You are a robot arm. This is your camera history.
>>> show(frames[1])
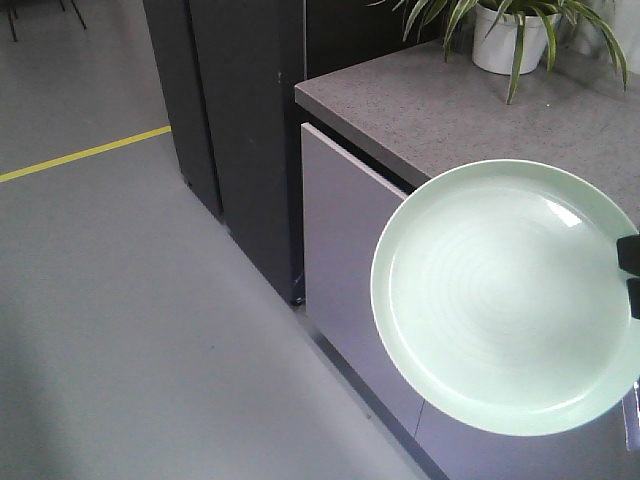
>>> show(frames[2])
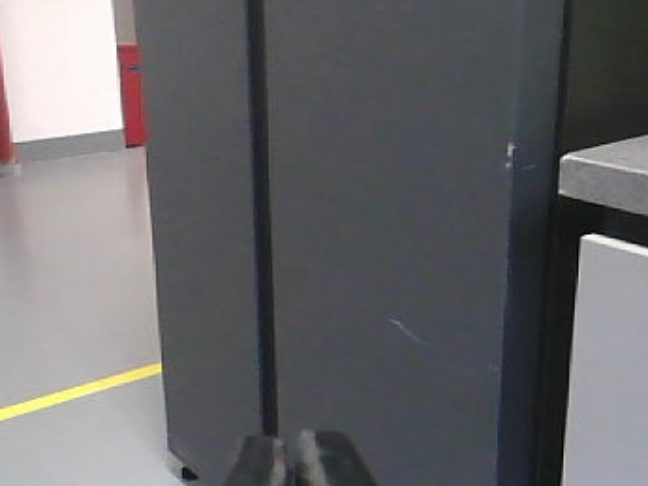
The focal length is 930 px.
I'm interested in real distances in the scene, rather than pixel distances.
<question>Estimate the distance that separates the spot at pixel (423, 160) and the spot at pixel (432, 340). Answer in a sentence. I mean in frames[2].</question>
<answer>The direct distance between the spot at pixel (423, 160) and the spot at pixel (432, 340) works out to 8.6 inches.</answer>
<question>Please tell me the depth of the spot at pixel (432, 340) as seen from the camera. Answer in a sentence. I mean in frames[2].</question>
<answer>The spot at pixel (432, 340) has a depth from the camera of 44.2 inches.</answer>
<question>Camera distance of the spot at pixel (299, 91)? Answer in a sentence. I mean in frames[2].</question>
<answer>The distance from the camera to the spot at pixel (299, 91) is 49.3 inches.</answer>
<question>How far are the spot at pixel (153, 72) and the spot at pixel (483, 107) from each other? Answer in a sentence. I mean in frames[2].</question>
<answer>distance from the spot at pixel (153, 72) to the spot at pixel (483, 107) is roughly 29.8 inches</answer>
